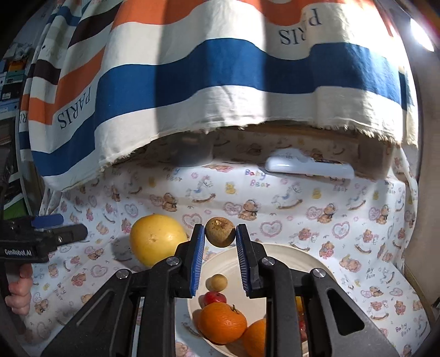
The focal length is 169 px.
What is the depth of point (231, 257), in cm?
24.2
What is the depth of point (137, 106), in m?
0.172
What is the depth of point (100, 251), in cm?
25.0
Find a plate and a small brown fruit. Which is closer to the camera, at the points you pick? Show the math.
Plate: at (289, 255), depth: about 23.7 cm
Small brown fruit: at (220, 232), depth: about 11.9 cm
Comparison: 11.9 < 23.7
Closer: small brown fruit
